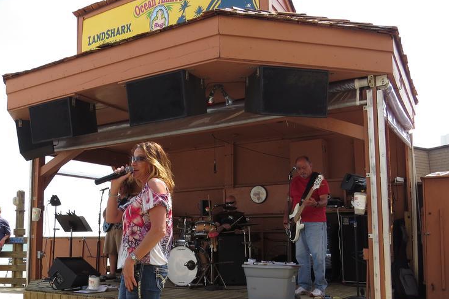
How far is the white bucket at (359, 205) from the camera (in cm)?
367.6
